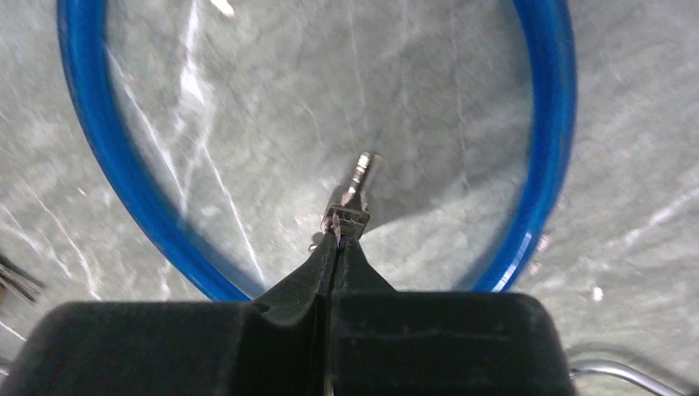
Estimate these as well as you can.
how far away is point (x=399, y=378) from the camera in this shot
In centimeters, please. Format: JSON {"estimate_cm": 2.9}
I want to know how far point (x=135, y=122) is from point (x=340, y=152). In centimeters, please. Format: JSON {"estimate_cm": 8.3}
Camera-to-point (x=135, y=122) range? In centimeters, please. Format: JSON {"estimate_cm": 14.1}
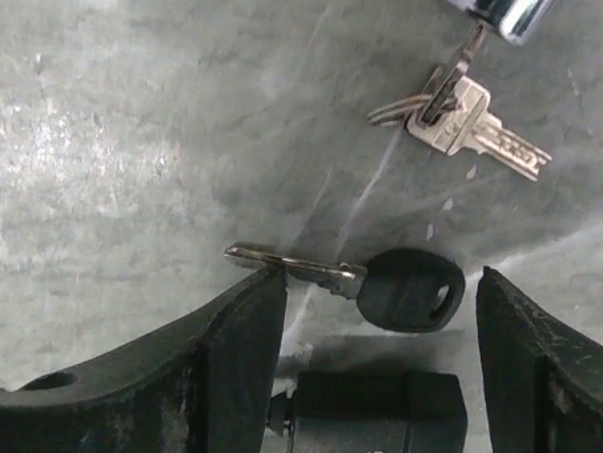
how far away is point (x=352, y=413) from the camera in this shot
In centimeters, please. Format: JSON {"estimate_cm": 15.7}
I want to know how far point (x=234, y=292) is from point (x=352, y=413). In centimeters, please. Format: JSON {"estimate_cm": 5.6}
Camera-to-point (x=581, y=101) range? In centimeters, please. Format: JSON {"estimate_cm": 13.1}
